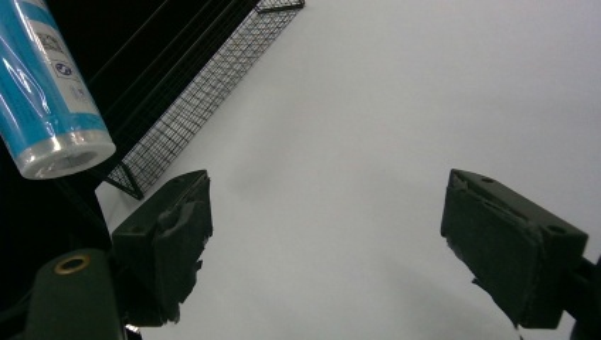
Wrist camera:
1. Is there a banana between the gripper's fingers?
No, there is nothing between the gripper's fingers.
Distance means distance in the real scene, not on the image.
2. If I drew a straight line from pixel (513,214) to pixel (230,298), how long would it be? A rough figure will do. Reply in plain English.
Measured in 3D, the distance from pixel (513,214) to pixel (230,298) is 0.21 m.
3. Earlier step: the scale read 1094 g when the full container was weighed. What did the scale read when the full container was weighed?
1094 g
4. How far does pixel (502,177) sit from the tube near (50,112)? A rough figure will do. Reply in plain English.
From the tube near (50,112) to pixel (502,177) it is 0.28 m.
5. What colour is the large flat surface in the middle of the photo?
white or light grey
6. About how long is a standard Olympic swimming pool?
50 metres
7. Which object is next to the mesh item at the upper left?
a plastic-wrapped cylinder
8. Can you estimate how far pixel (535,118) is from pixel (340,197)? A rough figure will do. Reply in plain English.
The distance separating pixel (340,197) and pixel (535,118) is roughly 0.13 m.
